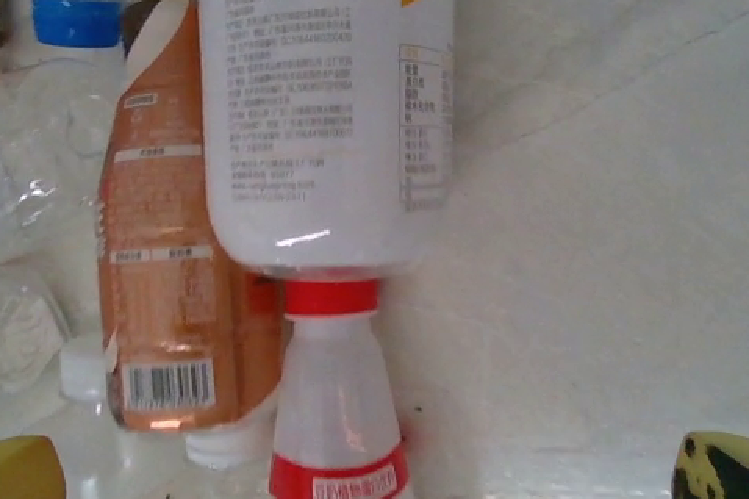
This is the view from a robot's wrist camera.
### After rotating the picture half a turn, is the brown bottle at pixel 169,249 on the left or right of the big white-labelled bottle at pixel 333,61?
Right

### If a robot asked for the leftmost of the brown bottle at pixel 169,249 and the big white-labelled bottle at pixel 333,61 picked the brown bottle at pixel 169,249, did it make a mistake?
No

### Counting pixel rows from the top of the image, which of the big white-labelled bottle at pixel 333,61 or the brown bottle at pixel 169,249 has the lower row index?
The big white-labelled bottle

